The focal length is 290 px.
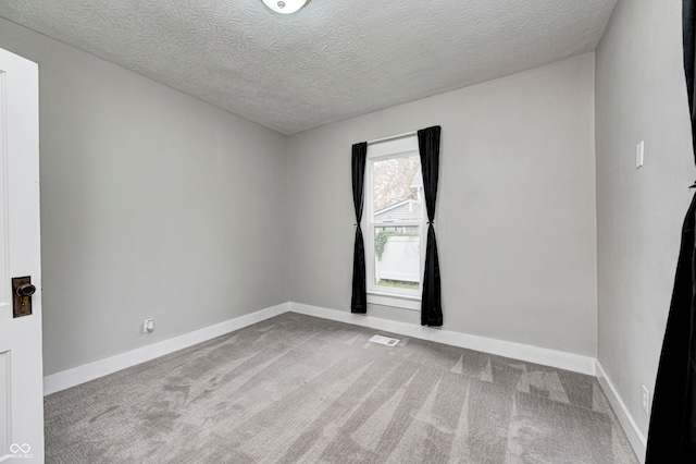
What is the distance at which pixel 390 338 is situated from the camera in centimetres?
336

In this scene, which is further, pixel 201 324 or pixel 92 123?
pixel 201 324

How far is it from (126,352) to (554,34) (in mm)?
4569

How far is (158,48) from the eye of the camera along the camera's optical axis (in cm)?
239

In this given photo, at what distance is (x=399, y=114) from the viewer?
3494 mm

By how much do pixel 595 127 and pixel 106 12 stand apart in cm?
391

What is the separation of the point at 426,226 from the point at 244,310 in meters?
2.60

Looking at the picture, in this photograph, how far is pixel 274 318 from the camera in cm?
413

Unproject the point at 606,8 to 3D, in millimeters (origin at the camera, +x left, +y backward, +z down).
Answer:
(-1788, -1985, -1547)

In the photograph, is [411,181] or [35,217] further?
[411,181]

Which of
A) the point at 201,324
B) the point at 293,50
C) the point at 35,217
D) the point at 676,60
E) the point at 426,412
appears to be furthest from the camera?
the point at 201,324

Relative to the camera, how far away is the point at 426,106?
329 centimetres

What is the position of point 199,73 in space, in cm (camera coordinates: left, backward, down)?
(143, -277, -153)

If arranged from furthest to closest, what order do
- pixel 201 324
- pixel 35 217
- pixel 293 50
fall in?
pixel 201 324
pixel 293 50
pixel 35 217

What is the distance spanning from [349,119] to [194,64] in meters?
1.93

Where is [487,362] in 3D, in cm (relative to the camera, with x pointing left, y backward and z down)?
(-133, -273, 124)

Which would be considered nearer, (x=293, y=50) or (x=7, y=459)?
(x=7, y=459)

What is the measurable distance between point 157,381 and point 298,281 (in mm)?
2257

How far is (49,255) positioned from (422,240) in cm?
343

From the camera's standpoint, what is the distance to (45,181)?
2230 mm

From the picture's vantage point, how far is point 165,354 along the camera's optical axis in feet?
9.61

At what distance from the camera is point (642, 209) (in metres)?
1.60

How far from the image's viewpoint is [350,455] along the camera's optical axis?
1605mm
